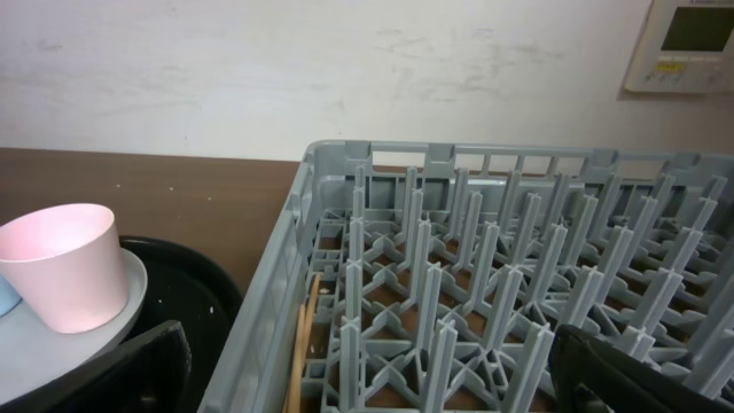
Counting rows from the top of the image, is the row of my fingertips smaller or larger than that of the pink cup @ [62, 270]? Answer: larger
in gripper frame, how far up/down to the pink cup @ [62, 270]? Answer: down by 7.6 centimetres
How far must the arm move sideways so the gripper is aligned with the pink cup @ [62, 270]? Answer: left by 21.0 centimetres
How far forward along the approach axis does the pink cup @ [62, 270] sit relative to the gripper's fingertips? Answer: 14.0 centimetres
